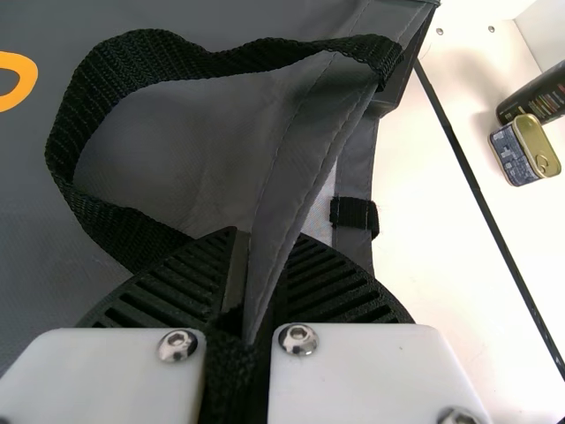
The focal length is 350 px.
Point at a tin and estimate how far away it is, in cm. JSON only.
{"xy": [523, 149], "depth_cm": 47.8}
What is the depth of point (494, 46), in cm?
59.9
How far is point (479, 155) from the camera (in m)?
0.504
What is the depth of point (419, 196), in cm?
43.6
